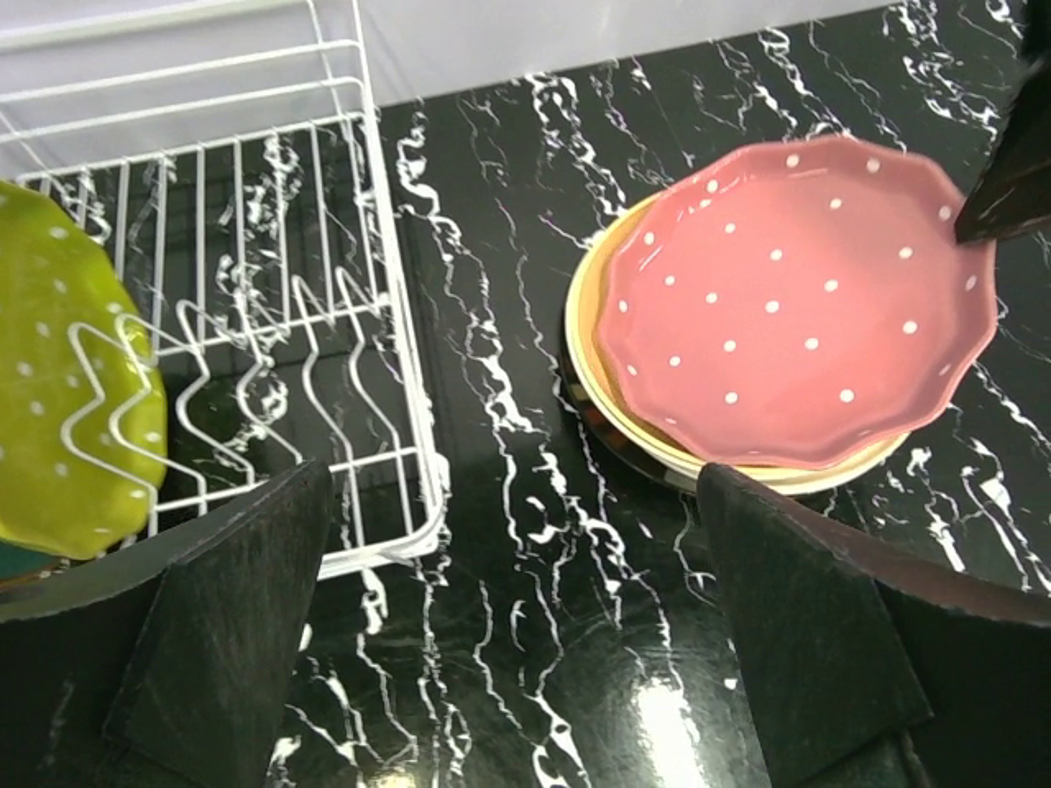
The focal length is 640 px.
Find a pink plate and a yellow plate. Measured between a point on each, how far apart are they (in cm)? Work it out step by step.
Pink plate: at (797, 316), depth ≈ 34.3 cm
Yellow plate: at (71, 508), depth ≈ 32.3 cm
Offset in the image plane ≈ 39.1 cm
Depth offset = 34.3 - 32.3 = 2.0 cm
Straight-line distance = √(offset in the image plane² + depth offset²) = √(39.1² + 2.0²) = 39.2 cm
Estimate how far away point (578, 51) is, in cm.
55.6
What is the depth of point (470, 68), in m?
0.542
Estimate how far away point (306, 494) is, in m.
0.130
